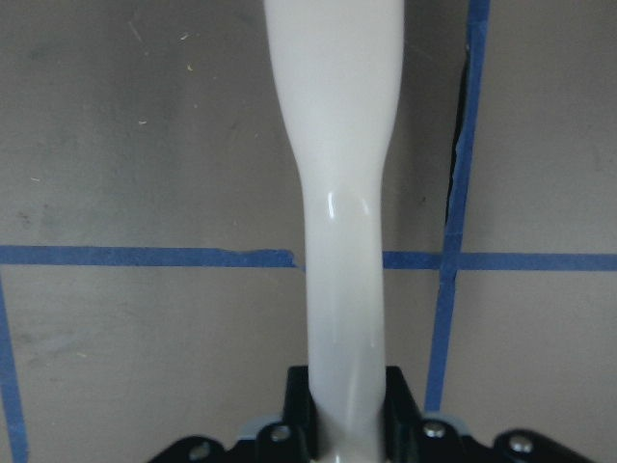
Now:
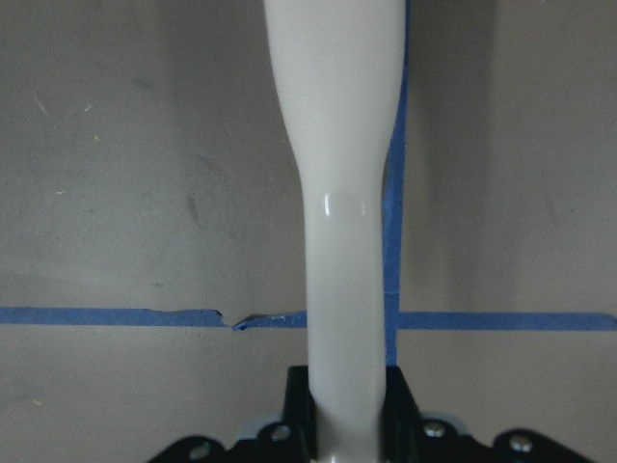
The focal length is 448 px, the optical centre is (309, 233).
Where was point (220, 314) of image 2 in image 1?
[291, 254]
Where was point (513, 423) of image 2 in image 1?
[551, 361]
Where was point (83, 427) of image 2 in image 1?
[132, 378]
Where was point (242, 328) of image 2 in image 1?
hidden
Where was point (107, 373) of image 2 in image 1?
[167, 318]
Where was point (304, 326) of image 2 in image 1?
hidden
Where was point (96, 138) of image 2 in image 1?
[190, 69]
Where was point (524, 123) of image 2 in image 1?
[584, 78]
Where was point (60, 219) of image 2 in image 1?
[139, 152]
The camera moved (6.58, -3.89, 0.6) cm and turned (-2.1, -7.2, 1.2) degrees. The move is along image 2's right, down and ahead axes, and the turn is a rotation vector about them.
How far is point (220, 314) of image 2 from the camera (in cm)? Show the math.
In image 1: (291, 254)
Lens distortion: small
Without the rotation = (291, 254) rotated by (2.1, 7.2, -1.2) degrees = (348, 237)
Shift in x = 348 − 220 = 128 px
Pixels from centre = 348 − 309 = 39 px
Depth = (focal length × move right − pixels from centre × move ahead) / shift = (448 × 6.58 − 39 × 0.6) / 128 = (2947.84 − 23.4) / 128 = 2924.44 / 128 = 22.8 cm
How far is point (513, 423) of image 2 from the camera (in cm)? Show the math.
In image 1: (551, 361)
Lens distortion: small
Without the rotation = (551, 361) rotated by (2.1, 7.2, -1.2) degrees = (629, 347)
Shift in x = 629 − 513 = 116 px
Pixels from centre = 629 − 309 = 320 px
Depth = (focal length × move right − pixels from centre × move ahead) / shift = (448 × 6.58 − 320 × 0.6) / 116 = (2947.84 − 192) / 116 = 2755.84 / 116 = 23.8 cm
